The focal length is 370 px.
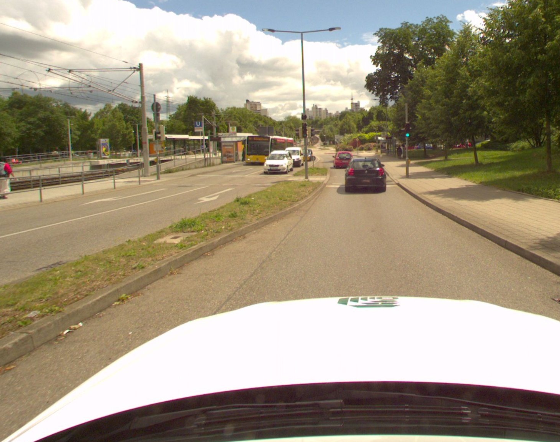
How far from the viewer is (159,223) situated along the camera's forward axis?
32.8ft

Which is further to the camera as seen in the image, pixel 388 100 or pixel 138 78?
pixel 388 100

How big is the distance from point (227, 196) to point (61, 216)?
200 inches

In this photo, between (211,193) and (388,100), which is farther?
(388,100)

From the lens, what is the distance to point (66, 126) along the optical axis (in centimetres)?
4731

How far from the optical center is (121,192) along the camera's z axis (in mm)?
17777

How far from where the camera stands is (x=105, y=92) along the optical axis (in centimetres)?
2428

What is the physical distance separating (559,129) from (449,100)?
6.46 meters

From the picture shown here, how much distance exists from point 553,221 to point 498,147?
42016 millimetres

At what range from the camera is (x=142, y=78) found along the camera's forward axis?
78.7ft

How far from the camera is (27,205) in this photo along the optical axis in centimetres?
1471

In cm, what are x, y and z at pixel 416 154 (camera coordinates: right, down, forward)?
(1656, -768, 4251)

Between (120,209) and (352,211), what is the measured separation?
7145 mm

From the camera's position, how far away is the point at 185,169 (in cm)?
3139

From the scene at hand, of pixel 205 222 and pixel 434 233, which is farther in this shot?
pixel 205 222

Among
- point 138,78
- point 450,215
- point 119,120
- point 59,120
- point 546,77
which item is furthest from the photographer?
point 119,120

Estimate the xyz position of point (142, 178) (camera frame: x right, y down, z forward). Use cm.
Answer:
(-802, -273, 2501)

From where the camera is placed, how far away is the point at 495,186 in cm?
1280

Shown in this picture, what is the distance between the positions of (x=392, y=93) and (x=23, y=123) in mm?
43081

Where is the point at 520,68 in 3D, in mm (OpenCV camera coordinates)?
(8920, -5477, 11732)

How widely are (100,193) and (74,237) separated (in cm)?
931

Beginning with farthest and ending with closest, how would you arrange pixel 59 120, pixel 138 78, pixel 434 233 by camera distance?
1. pixel 59 120
2. pixel 138 78
3. pixel 434 233

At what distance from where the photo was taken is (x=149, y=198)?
1553 cm
